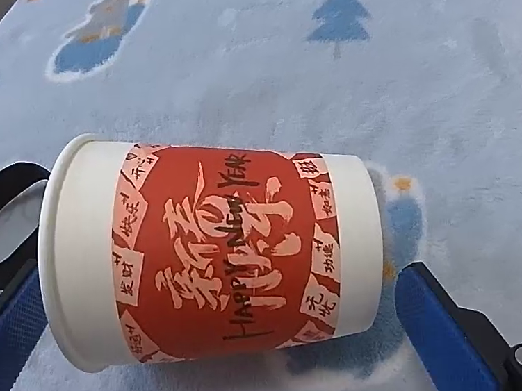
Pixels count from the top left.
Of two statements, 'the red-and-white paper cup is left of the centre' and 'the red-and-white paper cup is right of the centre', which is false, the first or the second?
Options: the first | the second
the second
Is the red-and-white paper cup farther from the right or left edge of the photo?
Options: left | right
right
